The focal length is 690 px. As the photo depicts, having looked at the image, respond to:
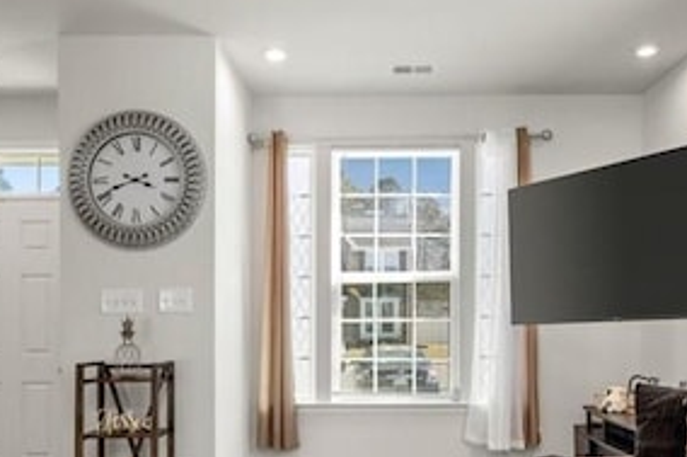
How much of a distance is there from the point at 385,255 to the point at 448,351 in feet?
2.56

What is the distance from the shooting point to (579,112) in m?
4.72

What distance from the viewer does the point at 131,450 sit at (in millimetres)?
3412

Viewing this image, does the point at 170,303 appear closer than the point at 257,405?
Yes

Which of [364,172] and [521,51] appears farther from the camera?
[364,172]

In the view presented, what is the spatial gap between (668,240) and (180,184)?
2391mm

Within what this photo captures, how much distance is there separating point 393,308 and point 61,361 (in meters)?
2.13

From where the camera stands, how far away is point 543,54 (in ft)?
13.1

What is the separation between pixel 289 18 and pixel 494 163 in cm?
174

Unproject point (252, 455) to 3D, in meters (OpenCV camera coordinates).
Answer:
(-0.60, 1.51, 4.38)

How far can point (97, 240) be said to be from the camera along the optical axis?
11.8 ft

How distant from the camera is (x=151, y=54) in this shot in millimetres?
3703

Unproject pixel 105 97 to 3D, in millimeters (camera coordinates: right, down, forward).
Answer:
(-1229, -651, 3681)

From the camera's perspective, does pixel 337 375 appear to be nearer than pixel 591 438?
No

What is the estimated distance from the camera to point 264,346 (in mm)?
4379

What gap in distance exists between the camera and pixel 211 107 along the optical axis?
368 cm

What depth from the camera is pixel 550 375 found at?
4495 mm

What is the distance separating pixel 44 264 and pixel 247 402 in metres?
1.63

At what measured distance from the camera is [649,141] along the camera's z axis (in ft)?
15.0

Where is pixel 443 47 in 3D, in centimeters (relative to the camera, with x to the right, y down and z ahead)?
(54, -95, 386)

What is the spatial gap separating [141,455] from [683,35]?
141 inches
